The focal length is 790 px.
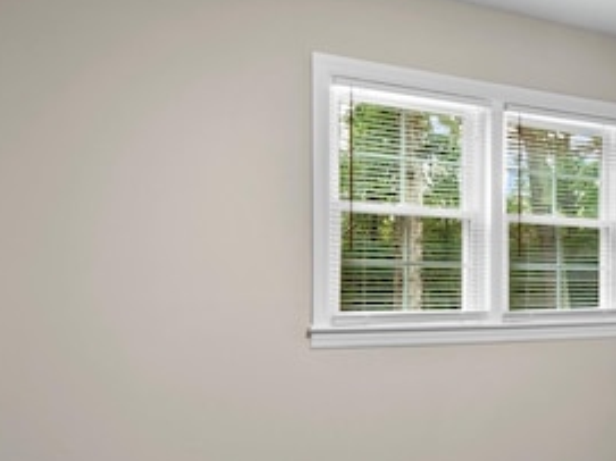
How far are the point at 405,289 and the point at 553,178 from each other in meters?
0.94

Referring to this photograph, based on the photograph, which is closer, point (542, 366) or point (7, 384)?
point (7, 384)

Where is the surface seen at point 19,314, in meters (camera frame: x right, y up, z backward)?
(-0.88, -0.27, -2.68)

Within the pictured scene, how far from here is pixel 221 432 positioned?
2.89 metres

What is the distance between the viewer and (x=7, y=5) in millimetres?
2744

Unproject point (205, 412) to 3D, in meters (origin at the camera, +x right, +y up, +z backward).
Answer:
(-0.35, -0.65, -2.88)

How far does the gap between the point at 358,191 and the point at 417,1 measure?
0.83 metres

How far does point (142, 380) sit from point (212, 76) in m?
1.09

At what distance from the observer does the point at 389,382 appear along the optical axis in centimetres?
313

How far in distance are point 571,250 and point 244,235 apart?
1.61 metres

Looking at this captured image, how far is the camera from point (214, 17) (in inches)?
118

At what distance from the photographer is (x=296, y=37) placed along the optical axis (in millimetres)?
3089

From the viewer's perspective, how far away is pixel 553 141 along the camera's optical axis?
359 centimetres

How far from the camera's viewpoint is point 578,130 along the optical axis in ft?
11.9

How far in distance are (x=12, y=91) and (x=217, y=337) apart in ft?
3.33

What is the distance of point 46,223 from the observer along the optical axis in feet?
8.97

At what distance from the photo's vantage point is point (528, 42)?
3.49 m

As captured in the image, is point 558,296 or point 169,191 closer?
point 169,191

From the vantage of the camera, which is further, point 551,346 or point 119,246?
point 551,346

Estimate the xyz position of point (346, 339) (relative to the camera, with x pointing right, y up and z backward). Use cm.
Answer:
(15, -42, -307)

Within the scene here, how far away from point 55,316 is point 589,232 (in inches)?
93.5
